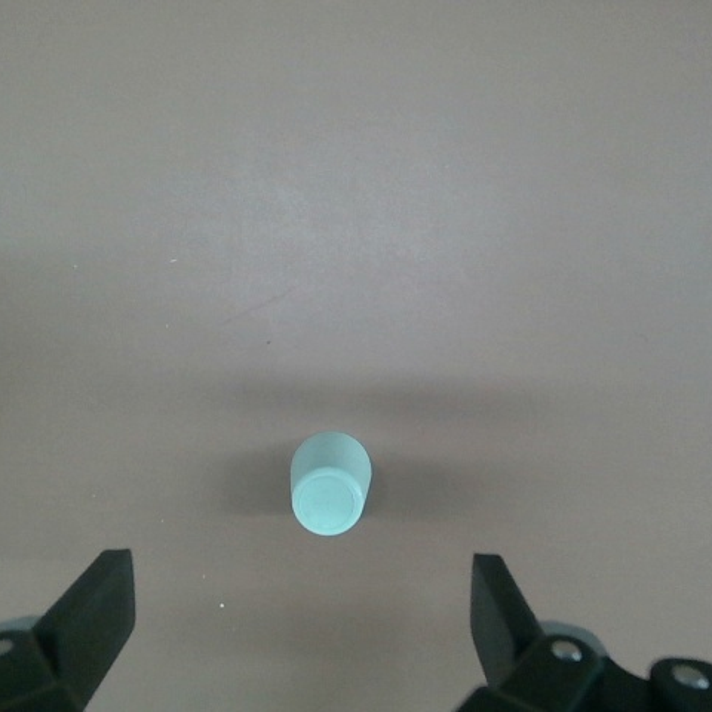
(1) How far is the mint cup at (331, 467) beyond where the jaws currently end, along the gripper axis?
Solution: 27.8 centimetres
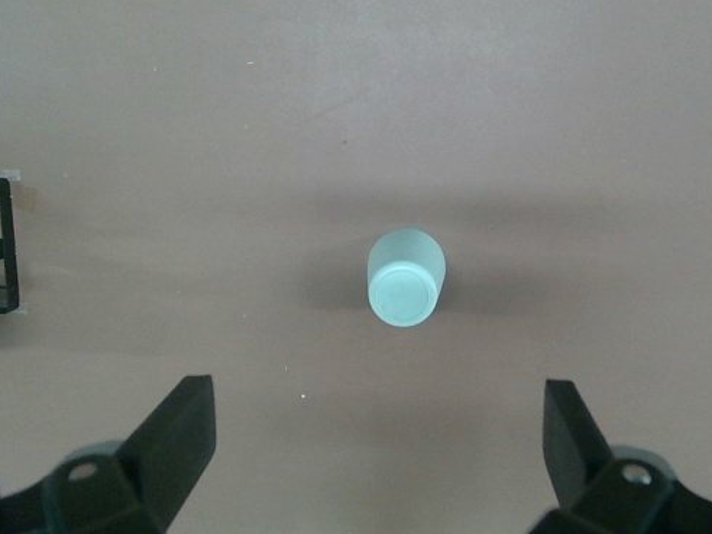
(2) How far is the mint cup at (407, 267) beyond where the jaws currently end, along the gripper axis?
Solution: 28.1 centimetres
